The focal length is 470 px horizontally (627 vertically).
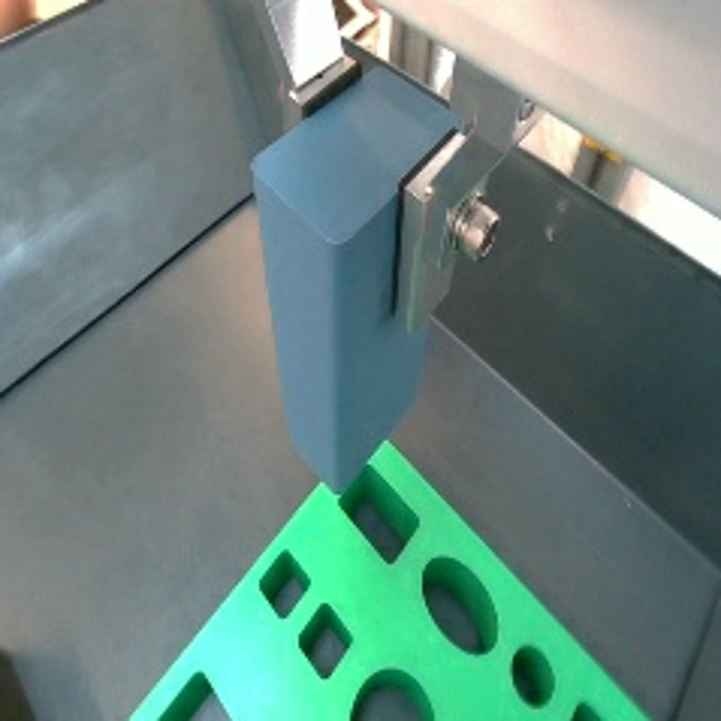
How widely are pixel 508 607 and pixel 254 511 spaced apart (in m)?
0.204

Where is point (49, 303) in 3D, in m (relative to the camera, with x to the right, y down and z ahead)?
(-0.308, -0.043, 0.455)

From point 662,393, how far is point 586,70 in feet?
1.183

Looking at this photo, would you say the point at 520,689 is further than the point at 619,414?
No

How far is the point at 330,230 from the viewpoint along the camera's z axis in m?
0.106

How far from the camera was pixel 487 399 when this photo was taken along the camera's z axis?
1.473 feet

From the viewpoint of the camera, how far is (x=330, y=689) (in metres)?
0.291

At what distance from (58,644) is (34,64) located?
387mm

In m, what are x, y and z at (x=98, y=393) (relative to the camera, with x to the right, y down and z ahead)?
(-0.252, 0.024, 0.442)

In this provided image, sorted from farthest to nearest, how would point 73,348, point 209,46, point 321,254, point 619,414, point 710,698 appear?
point 209,46 → point 73,348 → point 619,414 → point 710,698 → point 321,254

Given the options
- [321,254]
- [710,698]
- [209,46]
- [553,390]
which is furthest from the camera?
[209,46]

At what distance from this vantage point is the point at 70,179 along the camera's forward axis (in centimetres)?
45.6

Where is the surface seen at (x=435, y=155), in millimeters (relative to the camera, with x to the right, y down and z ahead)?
(19, -39, 118)

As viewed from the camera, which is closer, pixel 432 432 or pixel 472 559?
pixel 472 559

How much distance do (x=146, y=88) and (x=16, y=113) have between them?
122 mm

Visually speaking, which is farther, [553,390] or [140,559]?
[553,390]

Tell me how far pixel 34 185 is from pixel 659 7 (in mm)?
526

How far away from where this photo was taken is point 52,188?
448 mm

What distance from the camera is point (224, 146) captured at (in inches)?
21.63

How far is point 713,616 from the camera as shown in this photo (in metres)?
0.360

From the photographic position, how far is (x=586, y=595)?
37.1 cm

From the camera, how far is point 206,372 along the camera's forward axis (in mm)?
455

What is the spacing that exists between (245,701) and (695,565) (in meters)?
0.354
